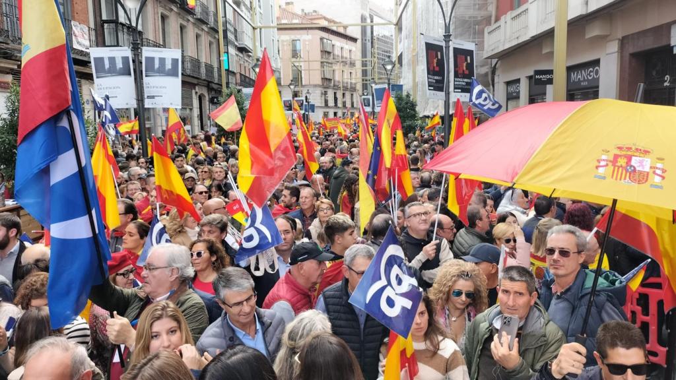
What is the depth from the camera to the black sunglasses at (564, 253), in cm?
373.4
